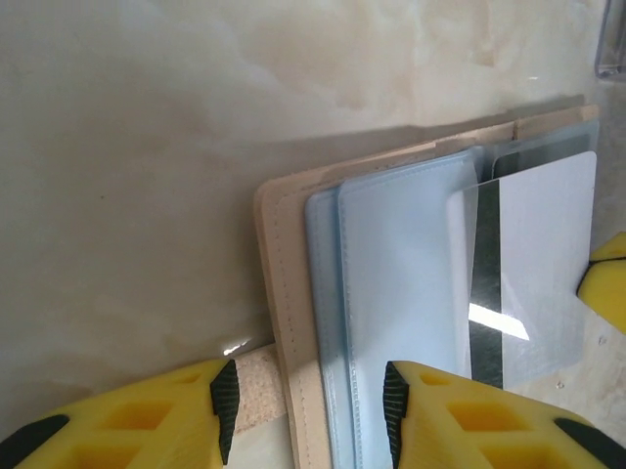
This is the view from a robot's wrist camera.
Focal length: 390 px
is point (x=480, y=215) closer than 300 millimetres to the camera
[A] Yes
[B] No
A
i need the depth for point (x=254, y=311)
[A] 471 millimetres
[B] 277 millimetres
[C] 95 millimetres
[D] 163 millimetres
C
distance point (x=274, y=342) and point (x=480, y=215)
[A] 16 millimetres
[B] 27 millimetres
[C] 45 millimetres
[D] 74 millimetres
D
Camera-to-point (x=124, y=54) range?
[A] 25 millimetres
[B] 68 millimetres
[C] 111 millimetres
[D] 41 millimetres
B
Please report the distance between the lens and point (x=161, y=267).
[A] 80 millimetres
[B] 136 millimetres
A
